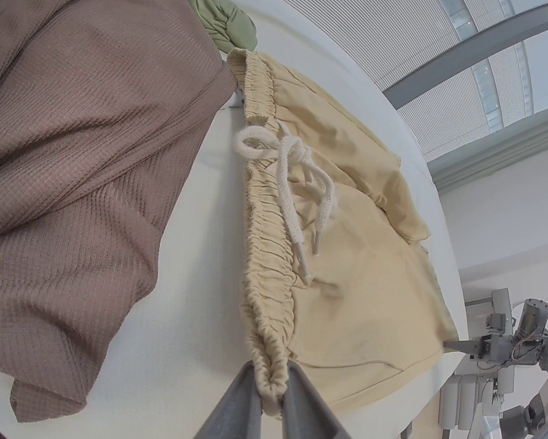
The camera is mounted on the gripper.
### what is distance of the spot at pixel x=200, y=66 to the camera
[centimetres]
15 cm

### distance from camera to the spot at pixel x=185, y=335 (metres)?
0.10 m

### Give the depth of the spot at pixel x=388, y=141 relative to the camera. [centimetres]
57 cm

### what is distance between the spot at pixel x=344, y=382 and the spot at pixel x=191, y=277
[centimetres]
15 cm

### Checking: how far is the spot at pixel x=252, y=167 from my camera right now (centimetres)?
14 cm

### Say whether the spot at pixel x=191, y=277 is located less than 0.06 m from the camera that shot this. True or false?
false

